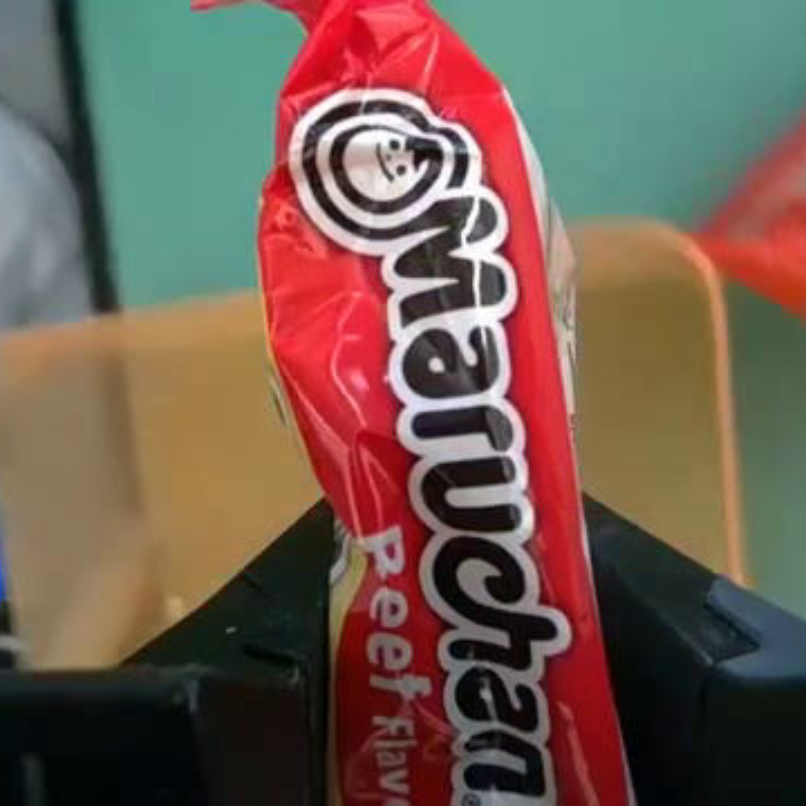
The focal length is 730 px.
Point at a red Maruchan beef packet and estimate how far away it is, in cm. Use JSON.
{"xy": [417, 269], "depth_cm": 6.6}
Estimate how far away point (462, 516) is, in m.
0.064
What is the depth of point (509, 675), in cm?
6.4
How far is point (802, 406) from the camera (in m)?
0.192
